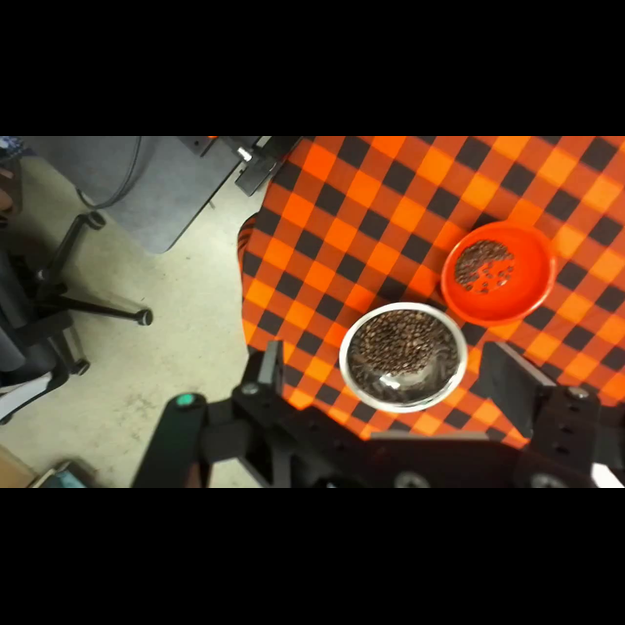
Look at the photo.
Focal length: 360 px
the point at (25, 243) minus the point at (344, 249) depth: 32.5 inches
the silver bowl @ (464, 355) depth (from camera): 22.2 inches
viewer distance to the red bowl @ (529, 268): 22.0 inches
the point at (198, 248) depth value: 52.9 inches
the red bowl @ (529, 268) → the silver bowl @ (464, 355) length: 6.7 inches
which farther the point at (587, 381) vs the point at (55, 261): the point at (55, 261)
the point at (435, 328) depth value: 23.4 inches
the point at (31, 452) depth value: 74.8 inches
